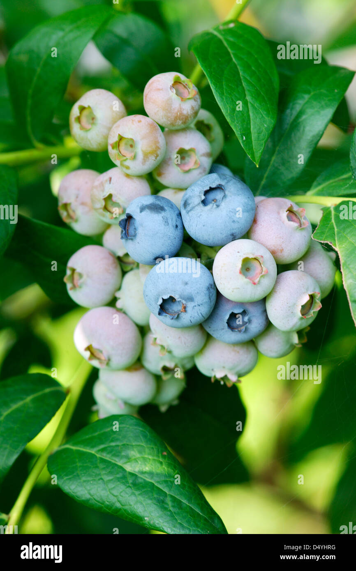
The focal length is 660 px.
- Determine the physical width of the blueberry cluster. Roughly is fine.
- 62 millimeters.
- What distance is the blueberry cluster from the camera at? Roughly is fine.
- 133 millimeters.
- Along the viewing direction, how far away is the green leaf at (132,477)? Roughly is fine.
- 139 millimeters.
